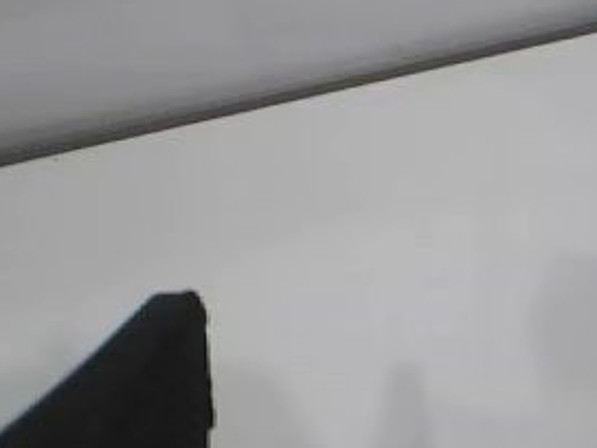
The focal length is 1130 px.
Depth to the spot at x=205, y=264, please. Give it in inches.
Answer:
11.8
depth from camera for the spot at x=84, y=170
Give it in inches.
Answer:
12.1
Estimate the distance from the camera to the spot at x=42, y=172. Give it in inches.
Answer:
12.1
How far from the camera would you say the spot at x=227, y=99 is? Give it in inches.
Answer:
12.8
